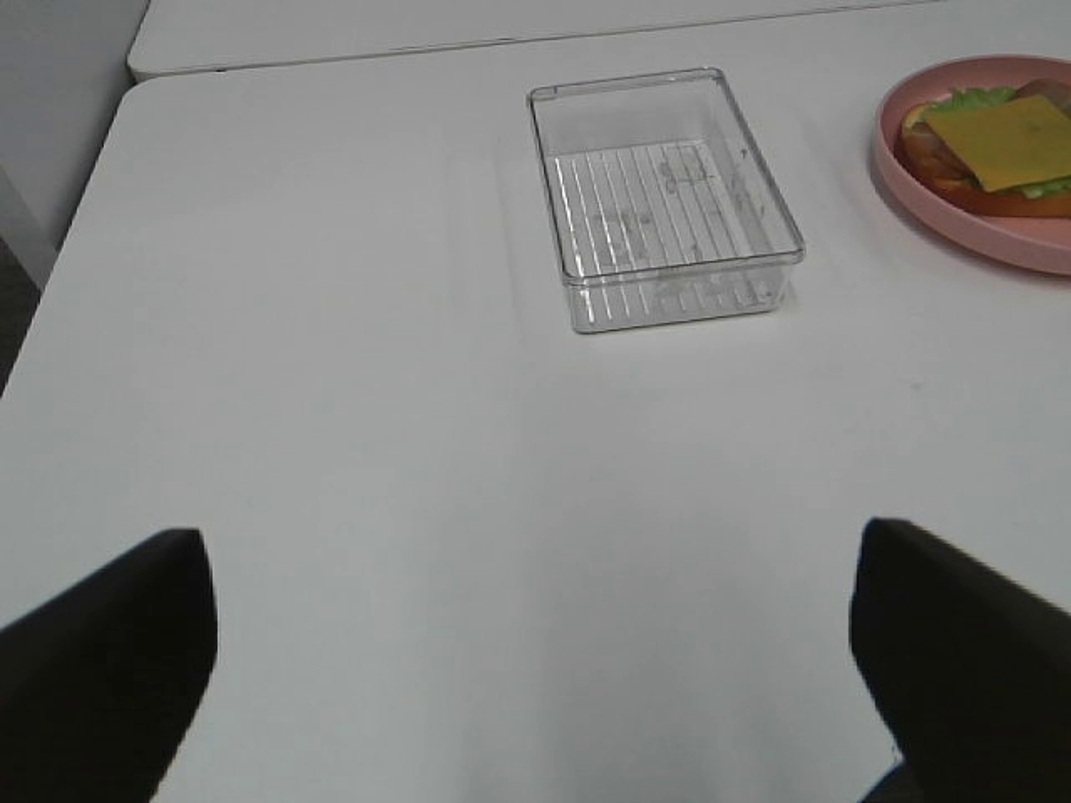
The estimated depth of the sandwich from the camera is 20.4 inches.
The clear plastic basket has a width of 5.7 inches.
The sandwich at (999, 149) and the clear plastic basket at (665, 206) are 8.1 inches apart.
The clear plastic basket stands 1.8 inches high.
